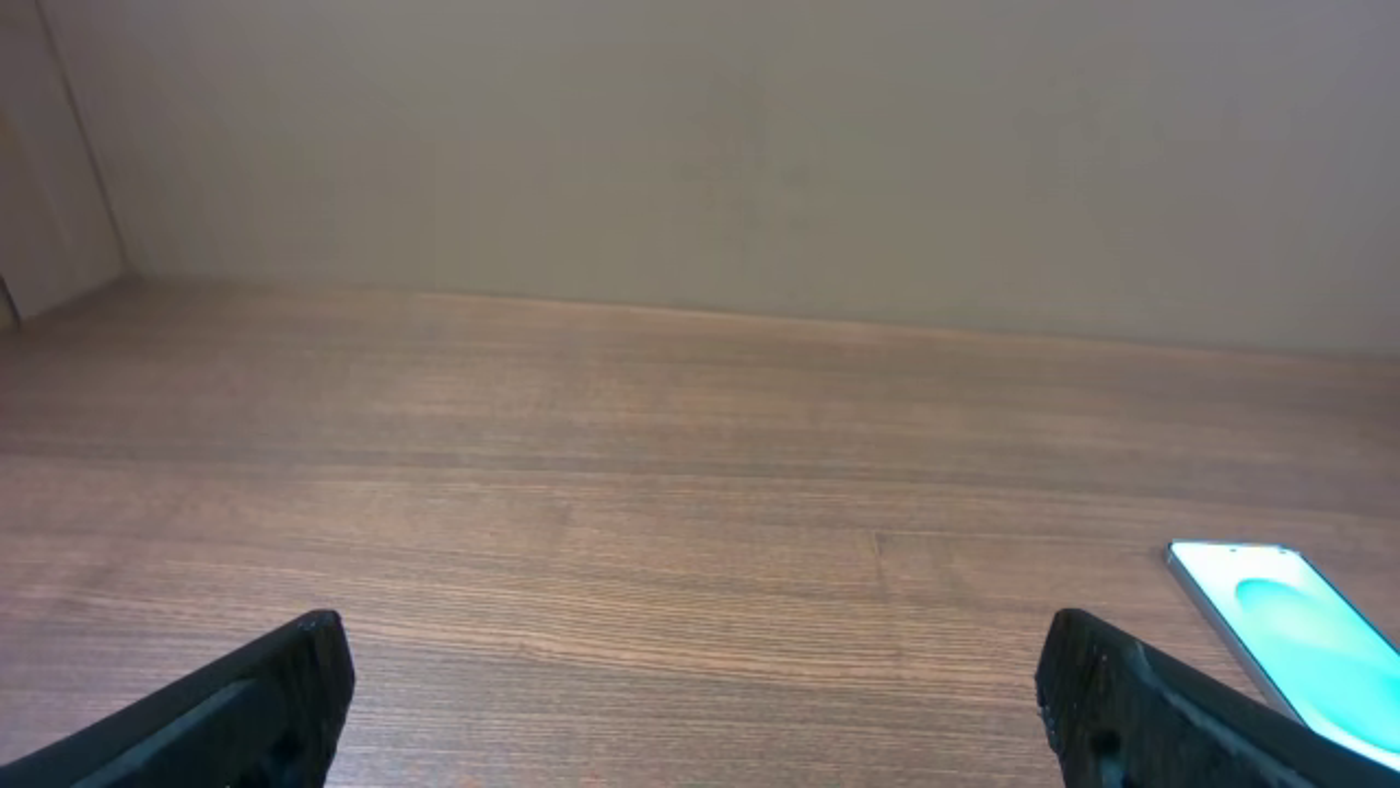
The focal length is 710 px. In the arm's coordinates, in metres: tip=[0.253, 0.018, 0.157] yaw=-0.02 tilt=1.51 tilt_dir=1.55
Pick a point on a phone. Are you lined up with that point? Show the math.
Phone: pixel (1320, 657)
Where the gripper would land if lowered straight down: below the image
Offset right in the image ≈ 0.295 m
Offset up in the image ≈ 0.155 m
Image right, in the arm's axes = (cos(yaw), sin(yaw)) = (cos(-0.02), sin(-0.02)) = (1.000, -0.020)
Image up, in the arm's axes = (-sin(yaw), cos(yaw)) = (0.020, 1.000)
Move = offset right * image right + offset up * image up = 0.295 * (1.000, -0.020) + 0.155 * (0.020, 1.000) = (0.298, 0.149) m
Target = tip + move = (0.253, 0.018) + (0.298, 0.149) = (0.551, 0.167) m
Distance to move = sqrt(0.298^2 + 0.149^2) = 0.333 m
Lined up (within 0.02 m)? 0.333 >= 0.02, so no
